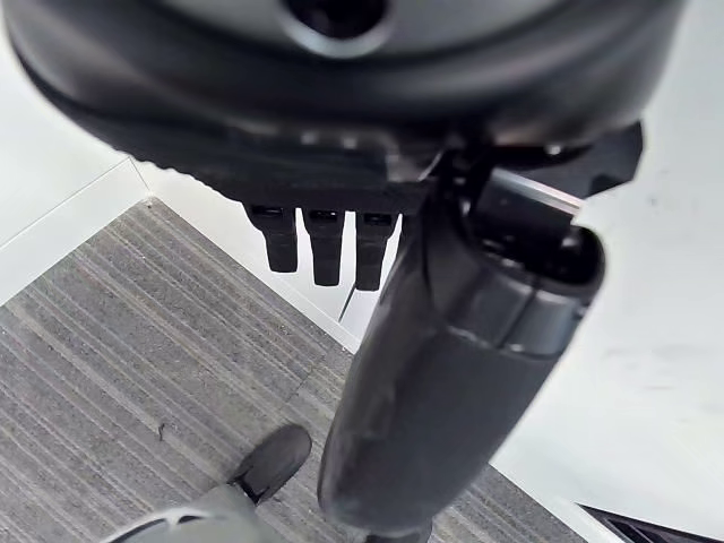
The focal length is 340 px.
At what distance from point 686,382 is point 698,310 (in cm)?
6.8

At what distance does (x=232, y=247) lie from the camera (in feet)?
1.917

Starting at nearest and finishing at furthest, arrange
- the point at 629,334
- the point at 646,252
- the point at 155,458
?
the point at 646,252, the point at 629,334, the point at 155,458

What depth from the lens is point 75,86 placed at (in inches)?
1.93

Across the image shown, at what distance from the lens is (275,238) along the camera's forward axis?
5.08 inches

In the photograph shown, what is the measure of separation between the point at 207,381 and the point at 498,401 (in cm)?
60.7

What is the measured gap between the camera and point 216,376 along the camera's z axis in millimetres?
571

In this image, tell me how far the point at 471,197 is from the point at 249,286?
0.623 m

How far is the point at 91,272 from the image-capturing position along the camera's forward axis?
0.580m

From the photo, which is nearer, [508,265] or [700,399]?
[508,265]

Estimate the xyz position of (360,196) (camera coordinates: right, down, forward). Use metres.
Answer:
(-0.004, -0.022, 0.085)

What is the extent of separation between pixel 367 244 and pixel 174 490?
592 mm

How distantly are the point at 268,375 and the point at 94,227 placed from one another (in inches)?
16.30

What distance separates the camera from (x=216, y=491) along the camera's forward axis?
0.520 meters

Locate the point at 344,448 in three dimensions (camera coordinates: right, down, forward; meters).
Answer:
(-0.007, 0.033, 0.070)

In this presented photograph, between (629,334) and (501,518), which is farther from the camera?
(501,518)

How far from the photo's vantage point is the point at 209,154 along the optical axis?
0.187 ft

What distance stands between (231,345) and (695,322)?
594 millimetres

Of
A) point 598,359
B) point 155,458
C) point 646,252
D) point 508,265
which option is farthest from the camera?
point 155,458

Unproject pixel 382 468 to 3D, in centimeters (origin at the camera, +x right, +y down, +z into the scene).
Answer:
(0.1, 3.7, 6.8)

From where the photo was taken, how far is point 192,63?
0.145 feet

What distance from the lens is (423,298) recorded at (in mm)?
56
